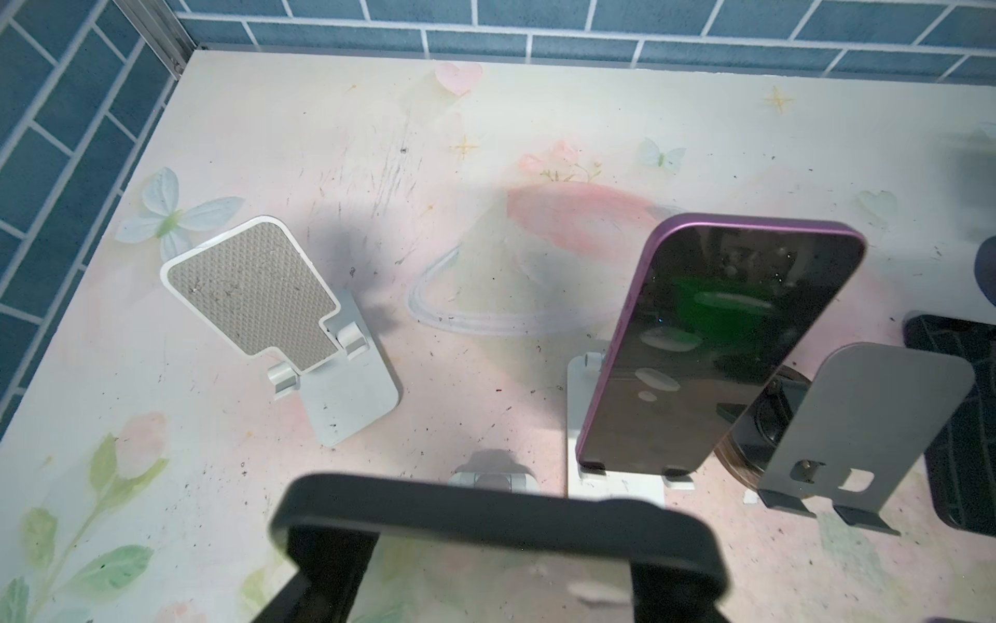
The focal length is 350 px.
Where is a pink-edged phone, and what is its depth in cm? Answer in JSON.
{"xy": [738, 282], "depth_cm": 12.3}
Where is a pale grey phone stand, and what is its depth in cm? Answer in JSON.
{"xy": [883, 396], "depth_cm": 17.9}
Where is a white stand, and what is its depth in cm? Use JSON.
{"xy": [617, 485], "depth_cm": 24.0}
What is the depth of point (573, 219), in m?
0.319
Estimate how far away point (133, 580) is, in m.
0.238
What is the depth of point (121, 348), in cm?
29.2
